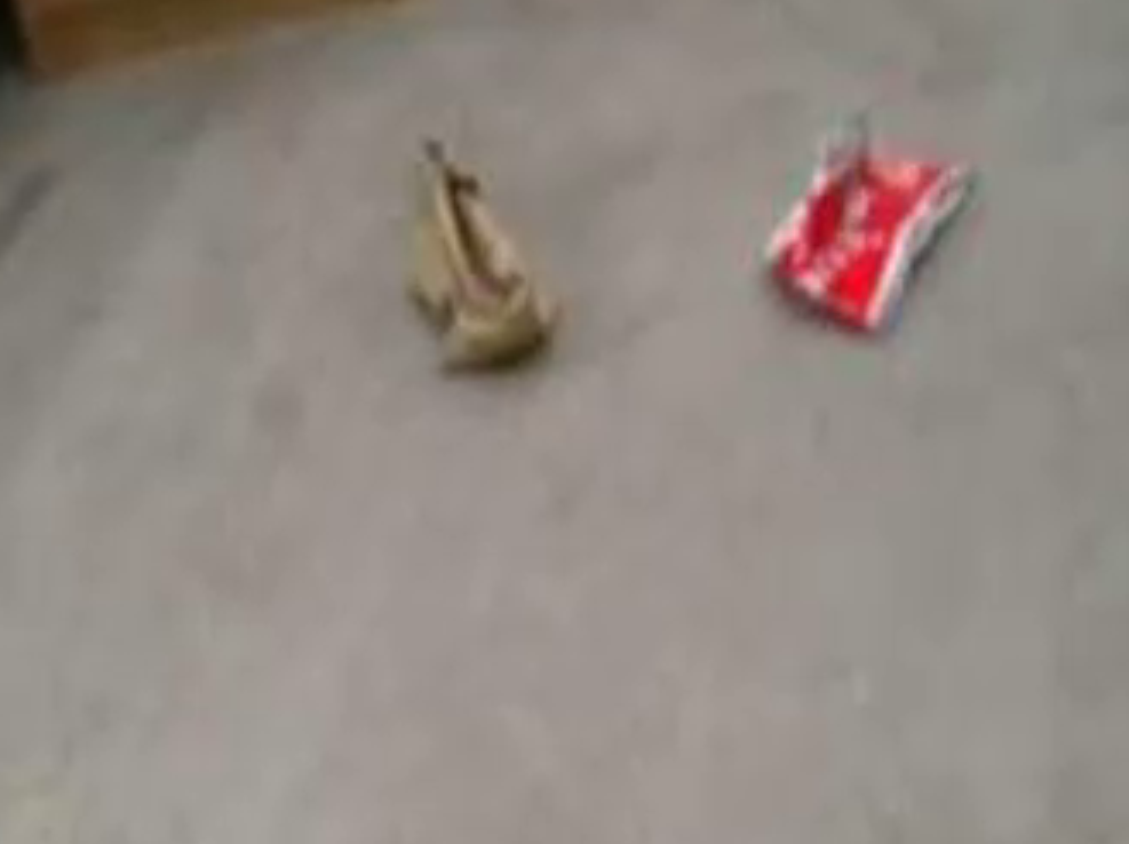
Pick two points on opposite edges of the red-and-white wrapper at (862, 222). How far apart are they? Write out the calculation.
Actual size: about 7.6 cm
Edge pixels: (808, 191), (921, 257)
Size in pixels = sqrt((921 - 808)^2 + (257 - 191)^2) = 131 px
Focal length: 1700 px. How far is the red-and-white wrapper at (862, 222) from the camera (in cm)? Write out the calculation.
Distance from the camera = focal length * actual size / size in pixels = 1700 * 7.6 / 131 = 98.6 cm
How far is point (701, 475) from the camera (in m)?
0.940
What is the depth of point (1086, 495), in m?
0.843
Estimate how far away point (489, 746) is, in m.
0.826
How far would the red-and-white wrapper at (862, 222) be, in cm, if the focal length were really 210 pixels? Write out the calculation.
Distance from the camera = focal length * actual size / size in pixels = 210 * 7.6 / 131 = 12.2 cm
